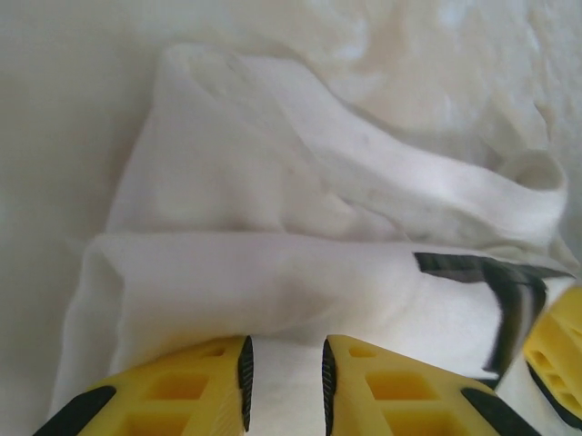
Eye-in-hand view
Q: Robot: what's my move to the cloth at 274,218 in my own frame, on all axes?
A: I'd say 0.2 inches to the left, 0.9 inches up and 1.2 inches forward.
